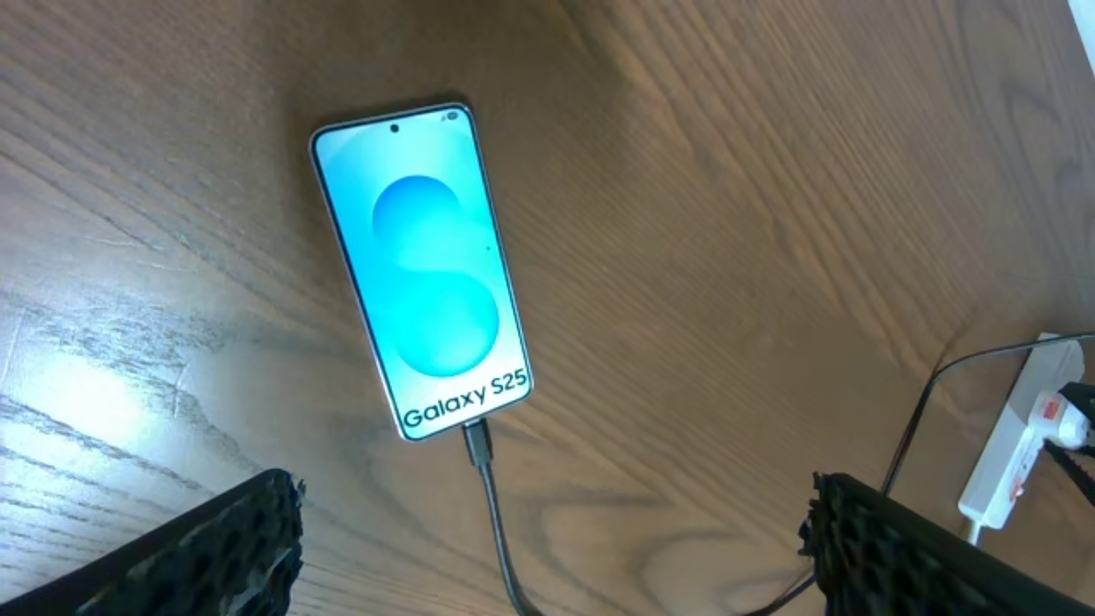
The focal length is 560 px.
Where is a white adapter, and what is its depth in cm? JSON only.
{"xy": [1039, 418], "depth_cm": 53.4}
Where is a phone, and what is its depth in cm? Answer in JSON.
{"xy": [397, 161], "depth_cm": 23.5}
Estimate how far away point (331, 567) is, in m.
0.264
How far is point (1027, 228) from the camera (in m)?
0.519
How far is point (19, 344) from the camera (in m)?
0.194
